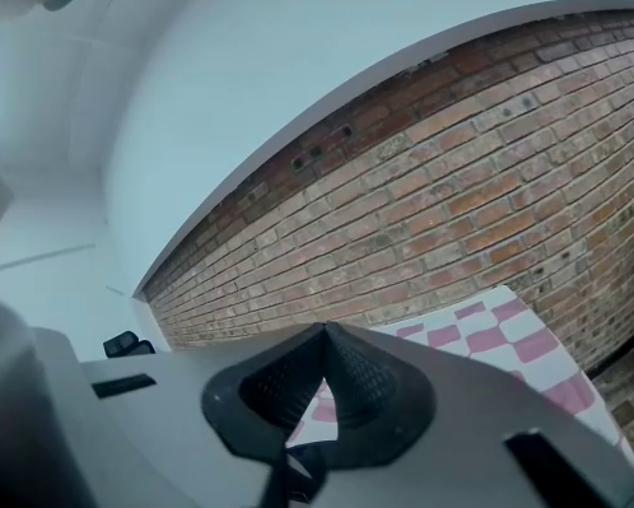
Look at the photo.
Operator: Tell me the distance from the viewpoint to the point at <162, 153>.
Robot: 74.9cm
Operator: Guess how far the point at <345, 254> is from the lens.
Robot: 61.3cm
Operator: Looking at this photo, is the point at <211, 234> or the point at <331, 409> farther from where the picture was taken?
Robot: the point at <211, 234>
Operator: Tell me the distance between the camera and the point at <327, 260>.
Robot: 64.8cm
